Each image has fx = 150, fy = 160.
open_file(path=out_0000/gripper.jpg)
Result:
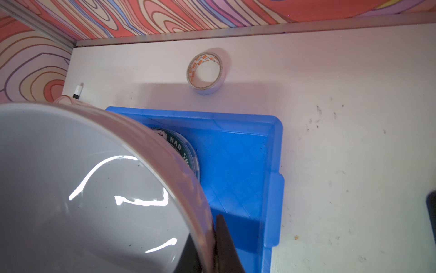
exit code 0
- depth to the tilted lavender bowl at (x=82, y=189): 4.6 in
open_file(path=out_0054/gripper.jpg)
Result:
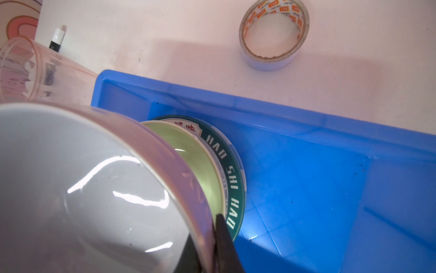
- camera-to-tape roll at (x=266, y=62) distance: 8.2 in
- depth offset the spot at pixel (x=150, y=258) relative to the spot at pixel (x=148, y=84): -2.1 in
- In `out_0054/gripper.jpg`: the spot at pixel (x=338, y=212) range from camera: 7.7 in
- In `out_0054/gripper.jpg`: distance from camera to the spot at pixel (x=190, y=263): 2.4 in
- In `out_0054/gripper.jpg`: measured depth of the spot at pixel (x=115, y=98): 8.4 in
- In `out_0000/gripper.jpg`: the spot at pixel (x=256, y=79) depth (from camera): 13.3 in
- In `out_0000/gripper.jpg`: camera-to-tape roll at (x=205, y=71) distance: 15.0 in
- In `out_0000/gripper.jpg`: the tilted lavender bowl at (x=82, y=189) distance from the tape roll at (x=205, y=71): 13.2 in
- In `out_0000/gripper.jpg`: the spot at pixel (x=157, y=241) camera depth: 4.8 in
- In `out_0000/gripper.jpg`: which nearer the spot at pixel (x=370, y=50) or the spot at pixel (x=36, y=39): The spot at pixel (x=370, y=50)
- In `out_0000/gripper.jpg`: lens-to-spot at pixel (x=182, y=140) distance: 12.9 in
